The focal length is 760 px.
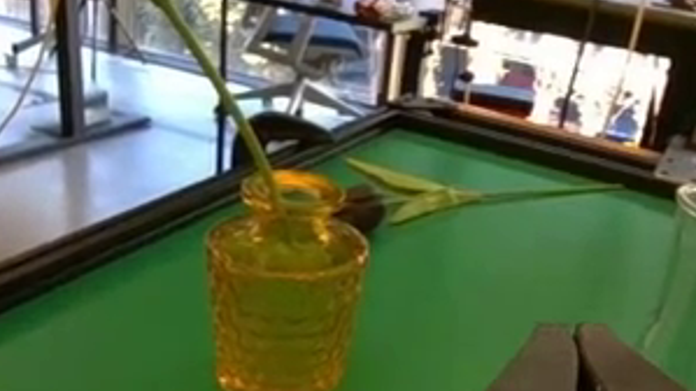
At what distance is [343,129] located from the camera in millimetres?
762

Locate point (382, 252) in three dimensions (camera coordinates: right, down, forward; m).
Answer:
(0.027, 0.041, 0.549)

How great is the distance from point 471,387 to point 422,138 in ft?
1.494

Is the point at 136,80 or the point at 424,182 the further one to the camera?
the point at 136,80

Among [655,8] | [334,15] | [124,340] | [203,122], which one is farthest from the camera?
[203,122]

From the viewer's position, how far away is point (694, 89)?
3.484ft

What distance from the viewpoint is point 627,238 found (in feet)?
2.012

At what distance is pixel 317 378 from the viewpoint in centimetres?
36.6

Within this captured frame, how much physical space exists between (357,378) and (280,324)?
0.233 ft

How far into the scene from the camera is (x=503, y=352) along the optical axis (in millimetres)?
431

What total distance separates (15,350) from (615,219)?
47.6 cm

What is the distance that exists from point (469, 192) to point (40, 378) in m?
0.394

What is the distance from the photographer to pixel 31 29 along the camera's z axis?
14.033 ft

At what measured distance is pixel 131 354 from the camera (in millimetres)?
409

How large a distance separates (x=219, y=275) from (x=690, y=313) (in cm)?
20.9

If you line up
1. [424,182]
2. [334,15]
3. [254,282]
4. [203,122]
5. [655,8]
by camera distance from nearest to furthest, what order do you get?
[254,282] < [424,182] < [655,8] < [334,15] < [203,122]

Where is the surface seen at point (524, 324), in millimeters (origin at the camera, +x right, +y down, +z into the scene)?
(111, 81, 461)

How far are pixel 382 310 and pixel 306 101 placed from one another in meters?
3.119

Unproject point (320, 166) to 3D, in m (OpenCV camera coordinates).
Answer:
(-0.021, -0.025, 0.688)

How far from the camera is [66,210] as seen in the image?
2.727 m

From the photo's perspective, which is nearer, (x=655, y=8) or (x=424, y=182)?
(x=424, y=182)

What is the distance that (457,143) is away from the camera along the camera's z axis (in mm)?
815

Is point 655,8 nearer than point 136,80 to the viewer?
Yes
